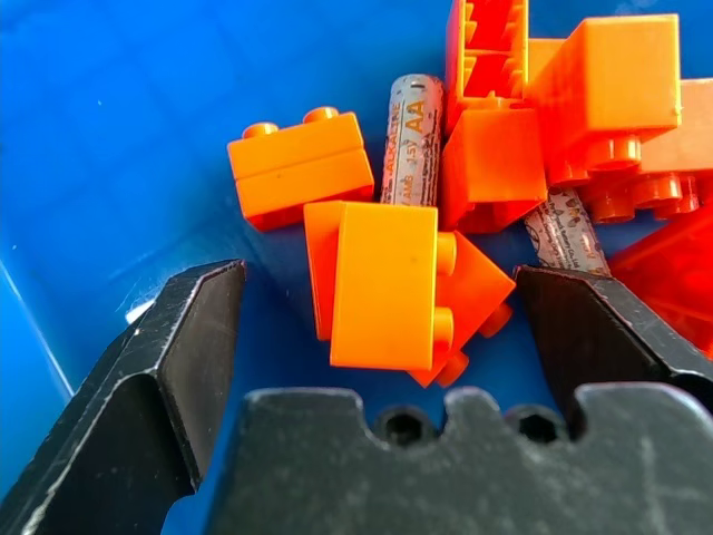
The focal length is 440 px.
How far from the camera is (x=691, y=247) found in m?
0.09

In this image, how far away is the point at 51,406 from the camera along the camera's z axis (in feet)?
0.34

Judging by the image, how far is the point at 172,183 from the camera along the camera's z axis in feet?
0.39

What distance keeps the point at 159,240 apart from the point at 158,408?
62mm

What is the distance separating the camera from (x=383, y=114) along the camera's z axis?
0.400 feet

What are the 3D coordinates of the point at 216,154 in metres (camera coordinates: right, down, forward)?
(-0.037, -0.031, 0.119)

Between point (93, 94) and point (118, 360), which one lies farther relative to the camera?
point (93, 94)

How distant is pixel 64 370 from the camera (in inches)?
4.17

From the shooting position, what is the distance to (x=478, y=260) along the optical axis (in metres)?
0.10

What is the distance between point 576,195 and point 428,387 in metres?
0.06

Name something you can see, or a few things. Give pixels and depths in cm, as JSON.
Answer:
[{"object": "orange brick", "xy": [386, 284], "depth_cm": 8.1}]

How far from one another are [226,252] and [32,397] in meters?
0.06

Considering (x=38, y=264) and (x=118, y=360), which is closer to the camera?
(x=118, y=360)

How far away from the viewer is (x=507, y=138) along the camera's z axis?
92 millimetres

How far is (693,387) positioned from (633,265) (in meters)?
0.05

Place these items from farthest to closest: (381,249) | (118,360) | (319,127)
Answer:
(319,127) → (381,249) → (118,360)

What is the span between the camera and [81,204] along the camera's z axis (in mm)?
116

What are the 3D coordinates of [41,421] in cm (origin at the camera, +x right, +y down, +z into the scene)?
(-7.3, 3.7, 10.2)
